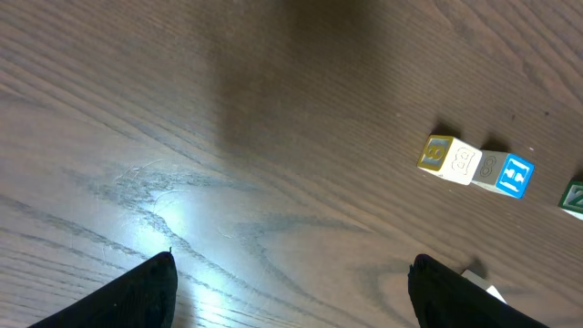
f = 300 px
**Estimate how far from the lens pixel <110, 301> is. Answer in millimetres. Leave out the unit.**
63

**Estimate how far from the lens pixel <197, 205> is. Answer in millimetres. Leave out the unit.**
217

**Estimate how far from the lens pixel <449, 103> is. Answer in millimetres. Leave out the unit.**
251

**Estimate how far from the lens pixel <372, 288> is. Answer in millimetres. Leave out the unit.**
260

